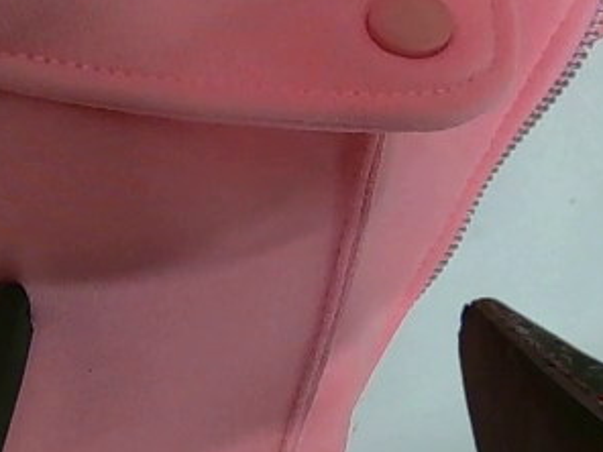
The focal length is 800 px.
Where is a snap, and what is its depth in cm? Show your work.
Position in the image: (410, 23)
Endpoints: (367, 23), (455, 23)
Apparent size = 455 - 367 = 88 px
Actual size ~ 1.6 cm
Distance from the camera = focal length * actual size / apparent size = 800 * 1.6 / 88 = 14.5 cm
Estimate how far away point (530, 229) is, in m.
0.248
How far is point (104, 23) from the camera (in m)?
0.132
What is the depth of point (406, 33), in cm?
14.2
